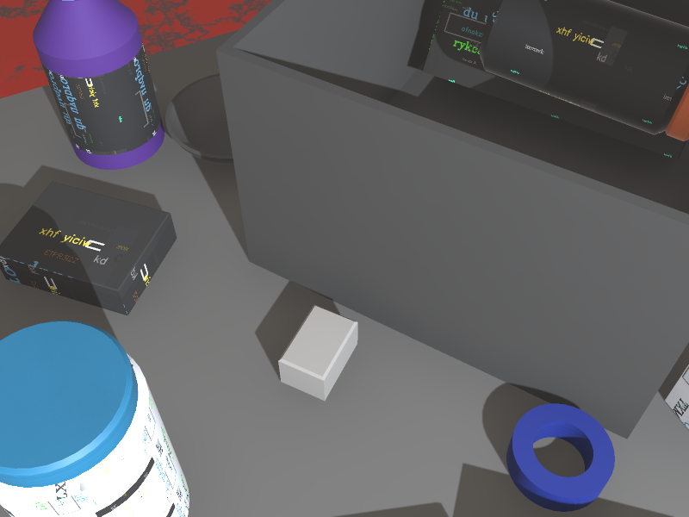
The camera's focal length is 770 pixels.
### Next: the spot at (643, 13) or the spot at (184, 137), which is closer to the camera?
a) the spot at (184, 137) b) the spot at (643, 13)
b) the spot at (643, 13)

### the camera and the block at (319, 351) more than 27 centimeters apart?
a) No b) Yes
b) Yes

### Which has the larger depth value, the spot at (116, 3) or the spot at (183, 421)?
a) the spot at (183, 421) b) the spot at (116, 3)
b) the spot at (116, 3)

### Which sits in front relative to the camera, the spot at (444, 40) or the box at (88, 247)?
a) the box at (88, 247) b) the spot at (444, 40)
a) the box at (88, 247)

